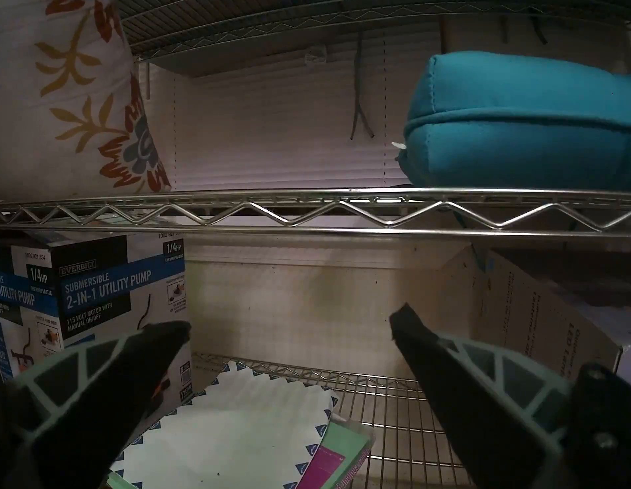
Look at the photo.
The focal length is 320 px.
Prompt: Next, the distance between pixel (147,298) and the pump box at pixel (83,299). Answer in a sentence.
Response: Pixel (147,298) and the pump box at pixel (83,299) sit about 111 mm from each other.

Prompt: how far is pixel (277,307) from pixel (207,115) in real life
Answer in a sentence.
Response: A string stretched from pixel (207,115) to pixel (277,307) would measure 546 mm.

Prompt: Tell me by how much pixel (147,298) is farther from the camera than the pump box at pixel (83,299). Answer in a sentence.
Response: The depth gap between the pump box at pixel (83,299) and the farther pixel (147,298) is 107 mm.

